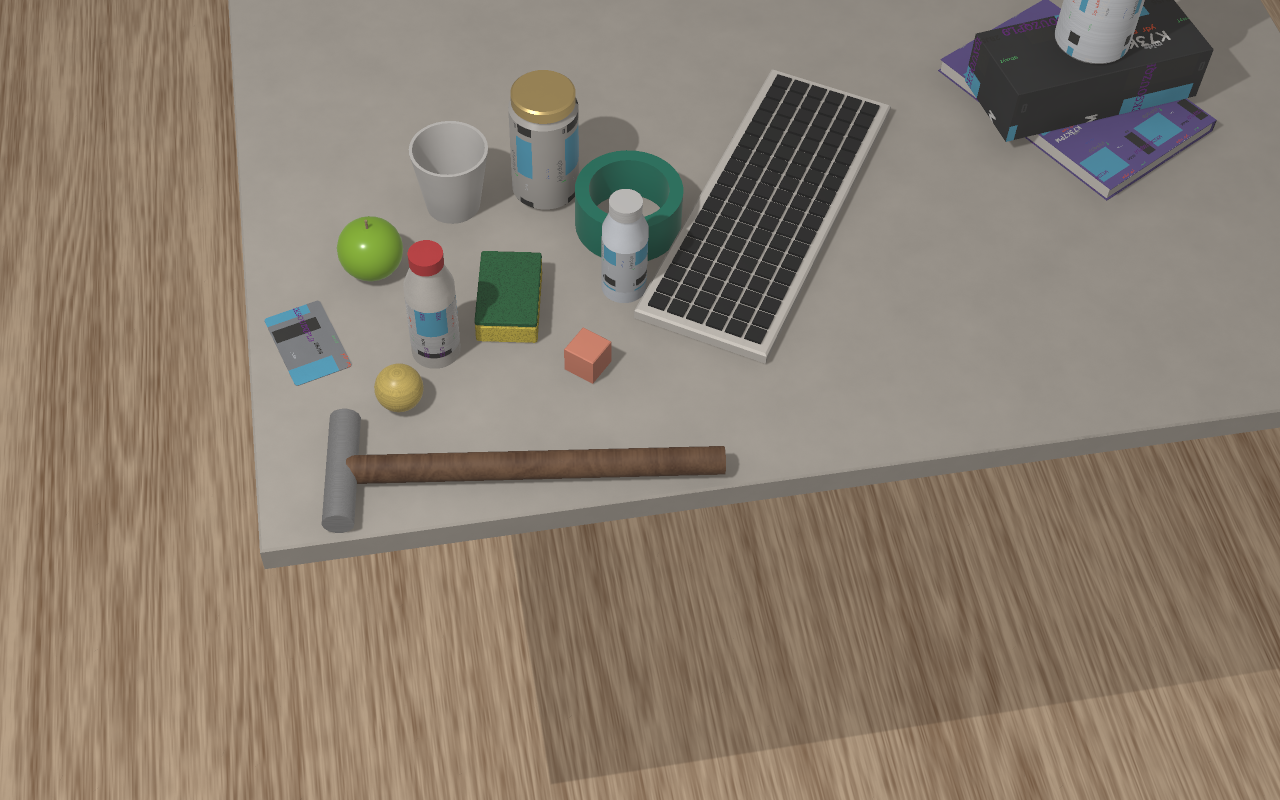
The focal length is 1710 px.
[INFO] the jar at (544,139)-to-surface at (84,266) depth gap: 1.16 m
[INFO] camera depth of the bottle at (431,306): 1.47 m
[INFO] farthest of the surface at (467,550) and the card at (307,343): The surface at (467,550)
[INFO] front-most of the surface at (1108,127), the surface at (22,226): The surface at (1108,127)
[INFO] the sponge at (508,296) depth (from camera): 1.55 m
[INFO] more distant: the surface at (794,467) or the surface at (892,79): The surface at (892,79)
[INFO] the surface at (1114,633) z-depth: 2.38 m
